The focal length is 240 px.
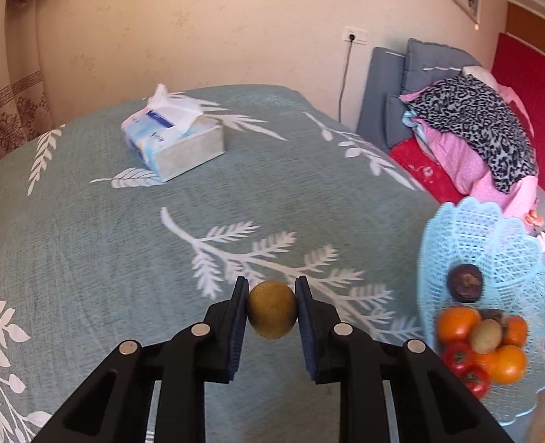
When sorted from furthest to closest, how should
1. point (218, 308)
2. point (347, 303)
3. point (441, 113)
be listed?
point (441, 113), point (347, 303), point (218, 308)

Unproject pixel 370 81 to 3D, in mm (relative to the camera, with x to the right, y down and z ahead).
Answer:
(600, -857, 1223)

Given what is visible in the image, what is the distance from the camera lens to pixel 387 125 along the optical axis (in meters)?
1.25

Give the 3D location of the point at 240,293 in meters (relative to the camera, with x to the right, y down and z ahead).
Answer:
(-0.014, 0.032, 0.103)

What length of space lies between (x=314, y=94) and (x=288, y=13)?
484 millimetres

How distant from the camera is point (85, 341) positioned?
0.13m

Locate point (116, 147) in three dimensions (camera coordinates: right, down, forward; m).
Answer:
(-0.231, -0.109, 0.293)

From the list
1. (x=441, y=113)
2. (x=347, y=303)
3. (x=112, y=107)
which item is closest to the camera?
(x=347, y=303)

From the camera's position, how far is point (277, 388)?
5.17 inches

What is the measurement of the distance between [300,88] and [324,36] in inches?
12.91

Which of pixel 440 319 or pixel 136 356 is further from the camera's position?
pixel 440 319

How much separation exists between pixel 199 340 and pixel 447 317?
7.12 inches

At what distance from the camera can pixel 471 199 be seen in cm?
18.2

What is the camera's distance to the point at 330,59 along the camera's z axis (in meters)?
1.06

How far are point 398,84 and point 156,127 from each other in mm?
1501

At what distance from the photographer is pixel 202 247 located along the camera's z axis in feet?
0.66

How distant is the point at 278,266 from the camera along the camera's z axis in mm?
197

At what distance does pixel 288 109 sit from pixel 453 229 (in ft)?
1.10

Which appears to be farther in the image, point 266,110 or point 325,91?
point 325,91

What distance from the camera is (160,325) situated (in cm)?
15.2

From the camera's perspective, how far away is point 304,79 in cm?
110.1

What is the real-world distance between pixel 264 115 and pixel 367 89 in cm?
124.3

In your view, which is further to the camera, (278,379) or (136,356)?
(278,379)
